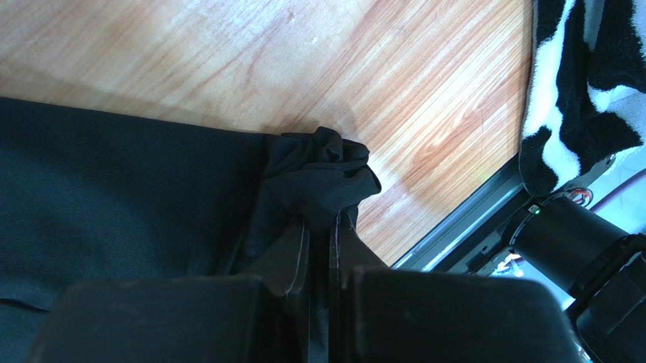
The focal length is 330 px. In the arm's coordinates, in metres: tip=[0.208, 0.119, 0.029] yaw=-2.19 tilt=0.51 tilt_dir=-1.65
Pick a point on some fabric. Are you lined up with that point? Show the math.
Fabric: pixel (584, 124)
Going straight down, the gripper lands at: (301, 195)
Error right in the image ≈ 0.233 m
Error up in the image ≈ -0.010 m (measured in the arm's xy plane; from this camera angle, the point appears above the landing spot)
Image right, in the arm's axes = (cos(yaw), sin(yaw)) = (cos(-2.19), sin(-2.19)) = (-0.580, -0.814)
Image up, in the arm's axes = (-sin(yaw), cos(yaw)) = (0.814, -0.580)
Move = error right × image right + error up × image up = 0.233 × (-0.580, -0.814) + (-0.010) × (0.814, -0.580) = (-0.143, -0.184) m
Target = tip + move = (0.208, 0.119) + (-0.143, -0.184) = (0.065, -0.065) m
Length of the move = √((-0.143)² + (-0.184)²) = 0.233 m
Lined up (within 0.02 m)? 0.233 ≥ 0.02, so no
